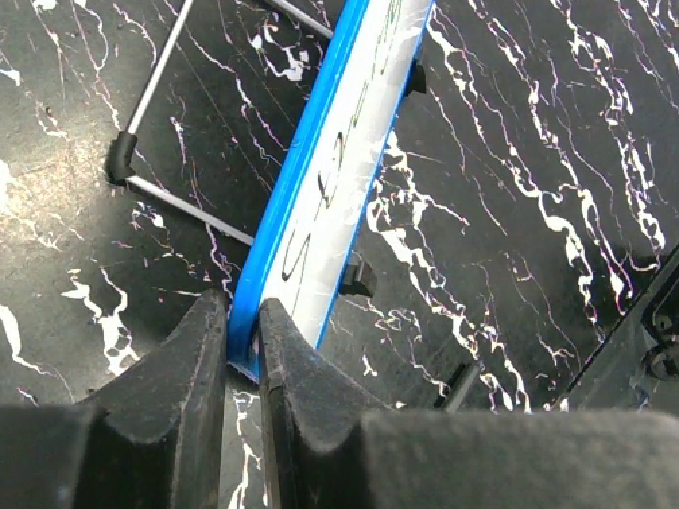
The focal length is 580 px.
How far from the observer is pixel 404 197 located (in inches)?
16.09

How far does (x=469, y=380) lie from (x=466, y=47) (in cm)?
24.7

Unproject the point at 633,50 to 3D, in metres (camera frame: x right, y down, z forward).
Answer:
(0.274, -0.193, 0.587)

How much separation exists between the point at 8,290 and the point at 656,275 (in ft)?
1.772

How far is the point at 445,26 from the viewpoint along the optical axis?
447mm

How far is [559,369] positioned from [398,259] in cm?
17.6

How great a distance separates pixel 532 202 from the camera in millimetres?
484

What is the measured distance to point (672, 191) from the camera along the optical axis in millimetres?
598

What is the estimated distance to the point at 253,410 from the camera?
0.332 meters

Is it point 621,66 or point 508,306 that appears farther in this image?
point 621,66

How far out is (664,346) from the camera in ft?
1.813

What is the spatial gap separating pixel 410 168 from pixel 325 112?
0.276 metres

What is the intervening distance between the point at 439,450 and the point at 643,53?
65.9 cm

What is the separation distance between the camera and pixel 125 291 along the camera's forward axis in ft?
0.967

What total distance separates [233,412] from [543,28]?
0.408 m

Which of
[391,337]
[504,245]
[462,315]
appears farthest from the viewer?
[504,245]

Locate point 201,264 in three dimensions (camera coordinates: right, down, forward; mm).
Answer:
(-78, 6, 320)

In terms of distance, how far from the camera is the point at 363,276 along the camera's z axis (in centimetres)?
36.6

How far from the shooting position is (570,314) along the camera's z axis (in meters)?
0.496

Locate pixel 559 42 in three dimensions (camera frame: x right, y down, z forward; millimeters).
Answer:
(186, -183, 525)

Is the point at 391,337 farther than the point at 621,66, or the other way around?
the point at 621,66

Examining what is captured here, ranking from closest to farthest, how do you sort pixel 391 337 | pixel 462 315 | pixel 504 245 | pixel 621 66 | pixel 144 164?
pixel 144 164 < pixel 391 337 < pixel 462 315 < pixel 504 245 < pixel 621 66

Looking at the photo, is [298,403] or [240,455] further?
[240,455]
